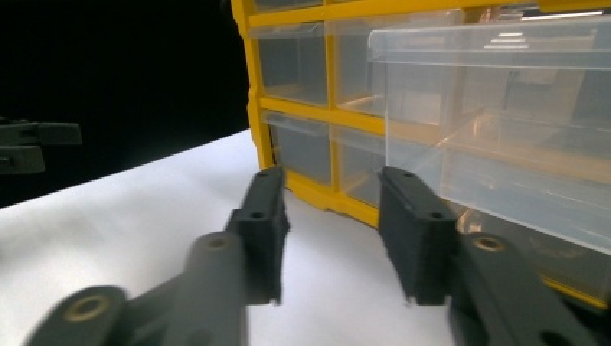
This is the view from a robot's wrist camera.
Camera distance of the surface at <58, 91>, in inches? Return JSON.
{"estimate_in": 34.5}

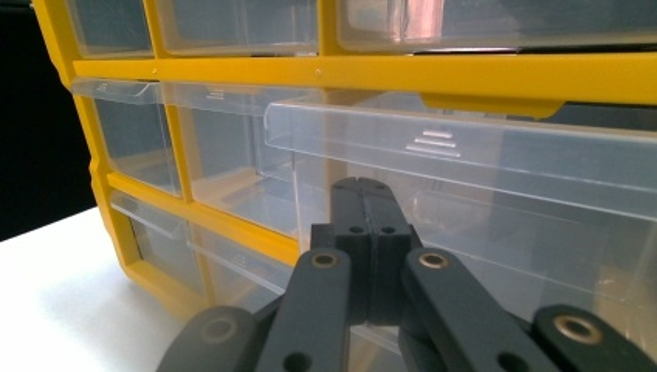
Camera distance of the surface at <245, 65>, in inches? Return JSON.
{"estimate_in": 6.1}

